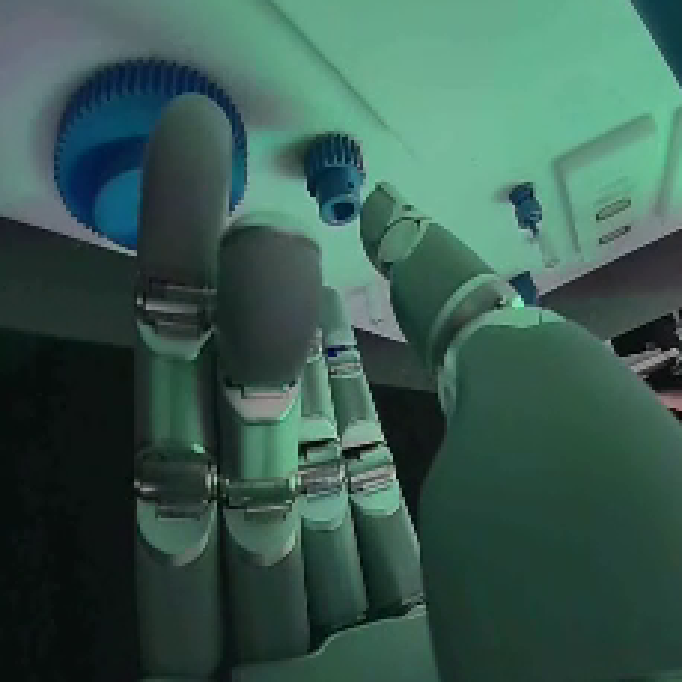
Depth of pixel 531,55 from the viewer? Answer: roughly 111 millimetres
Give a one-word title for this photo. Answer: Robotics
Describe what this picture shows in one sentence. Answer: A robotic hand with jointed fingers reaches toward a pale surface that has toothed gears and other small parts on it.
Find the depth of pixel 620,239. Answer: roughly 238 millimetres
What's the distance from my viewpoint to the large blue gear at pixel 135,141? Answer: roughly 102 millimetres
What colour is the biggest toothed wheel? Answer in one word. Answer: Blue
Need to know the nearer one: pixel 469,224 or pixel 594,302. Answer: pixel 469,224
